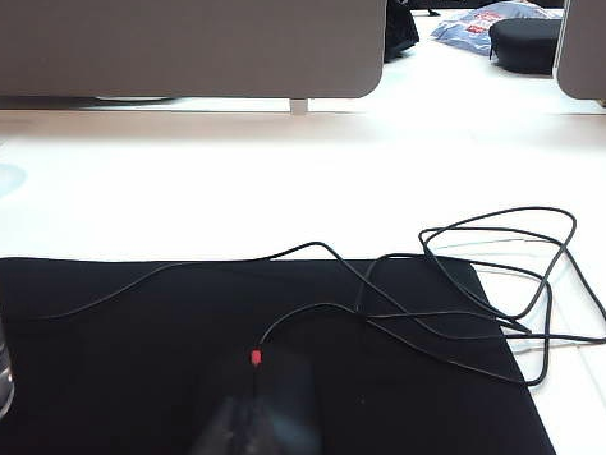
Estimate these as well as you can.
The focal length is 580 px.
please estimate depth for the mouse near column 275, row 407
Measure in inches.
10.7 inches
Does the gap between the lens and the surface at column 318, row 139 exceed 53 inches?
no
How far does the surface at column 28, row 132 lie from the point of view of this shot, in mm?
677 millimeters
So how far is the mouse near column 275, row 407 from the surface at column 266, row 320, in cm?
9.8 centimeters
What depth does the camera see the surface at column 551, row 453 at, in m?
0.281 meters
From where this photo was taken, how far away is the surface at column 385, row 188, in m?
0.536 meters
